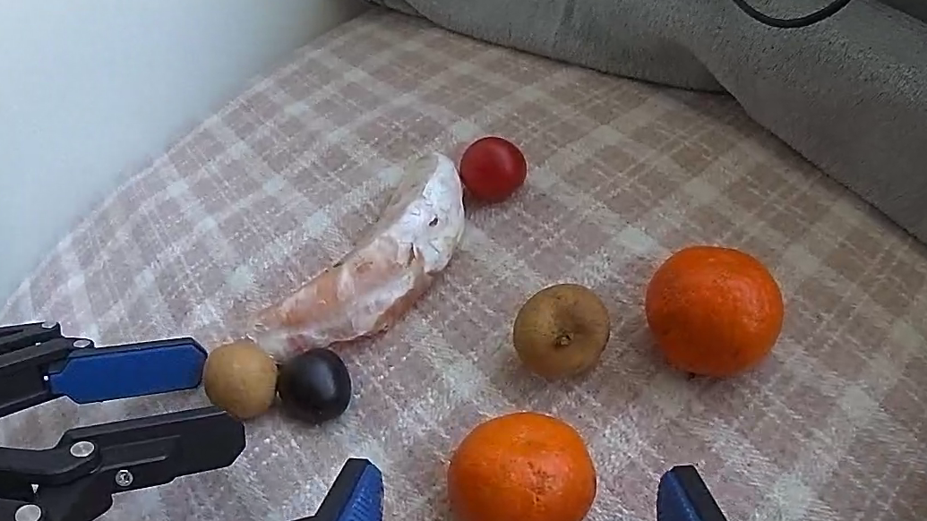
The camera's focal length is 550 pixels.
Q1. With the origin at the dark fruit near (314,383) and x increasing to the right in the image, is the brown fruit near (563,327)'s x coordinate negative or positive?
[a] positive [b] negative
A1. a

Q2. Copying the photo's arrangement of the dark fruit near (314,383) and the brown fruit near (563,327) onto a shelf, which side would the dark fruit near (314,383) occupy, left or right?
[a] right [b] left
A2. b

